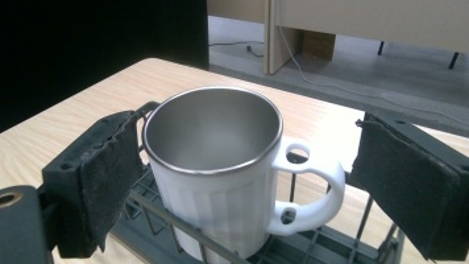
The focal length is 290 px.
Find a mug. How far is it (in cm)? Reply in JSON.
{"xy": [216, 145], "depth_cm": 22.9}
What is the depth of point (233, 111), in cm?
21.5
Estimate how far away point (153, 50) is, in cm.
133.2
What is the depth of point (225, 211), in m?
0.16
